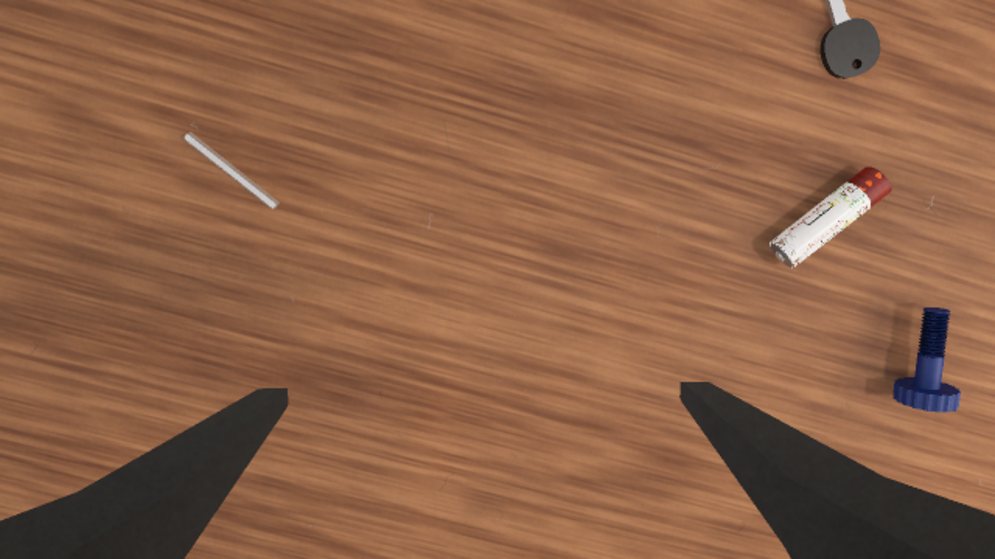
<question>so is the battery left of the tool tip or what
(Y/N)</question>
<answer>N</answer>
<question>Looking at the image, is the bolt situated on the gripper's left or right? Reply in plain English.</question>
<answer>right</answer>
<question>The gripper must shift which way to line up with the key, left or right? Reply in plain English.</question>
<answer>Right for the key.</answer>
